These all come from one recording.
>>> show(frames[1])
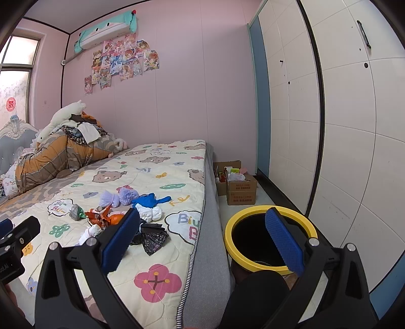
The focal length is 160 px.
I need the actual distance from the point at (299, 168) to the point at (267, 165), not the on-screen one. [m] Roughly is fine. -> They're about 0.6 m apart.
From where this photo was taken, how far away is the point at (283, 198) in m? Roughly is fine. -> That's 1.2 m.
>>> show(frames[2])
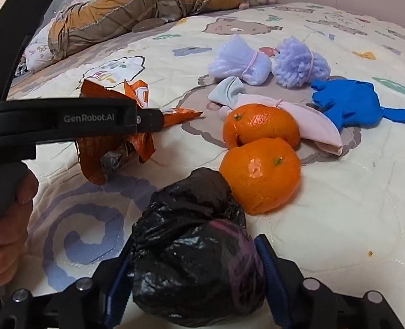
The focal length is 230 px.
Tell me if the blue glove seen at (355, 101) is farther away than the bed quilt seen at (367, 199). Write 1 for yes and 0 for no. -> 1
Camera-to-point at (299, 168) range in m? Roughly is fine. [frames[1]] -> It's 1.0 m away.
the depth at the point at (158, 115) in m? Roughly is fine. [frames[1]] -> About 1.8 m.
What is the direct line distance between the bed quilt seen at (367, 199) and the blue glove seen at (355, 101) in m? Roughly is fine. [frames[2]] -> Around 0.1 m, point to point.
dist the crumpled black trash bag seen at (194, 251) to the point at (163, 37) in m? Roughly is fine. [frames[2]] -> It's about 0.7 m.
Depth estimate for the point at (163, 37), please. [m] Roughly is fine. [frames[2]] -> About 0.6 m from the camera.
